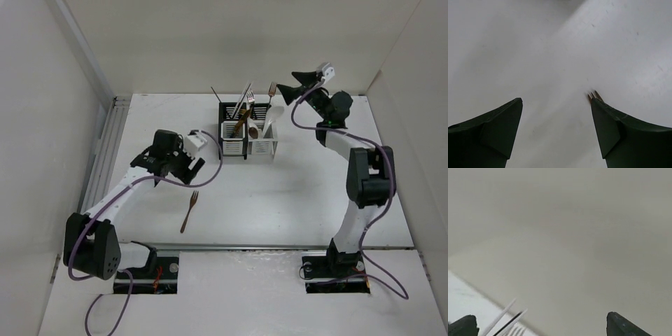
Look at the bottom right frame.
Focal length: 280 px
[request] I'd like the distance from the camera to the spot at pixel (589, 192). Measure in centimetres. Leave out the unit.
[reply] 38.1
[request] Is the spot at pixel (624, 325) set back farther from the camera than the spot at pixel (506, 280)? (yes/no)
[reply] No.
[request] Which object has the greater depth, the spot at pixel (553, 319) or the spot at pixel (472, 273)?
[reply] spot at pixel (472, 273)
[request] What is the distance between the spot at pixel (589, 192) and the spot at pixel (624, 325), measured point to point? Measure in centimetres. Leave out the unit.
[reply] 28.6
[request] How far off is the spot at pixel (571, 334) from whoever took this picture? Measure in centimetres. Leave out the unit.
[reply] 49.0
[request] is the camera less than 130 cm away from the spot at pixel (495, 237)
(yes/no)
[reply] Yes.
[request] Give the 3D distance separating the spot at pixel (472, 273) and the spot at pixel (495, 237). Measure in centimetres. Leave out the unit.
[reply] 16.2
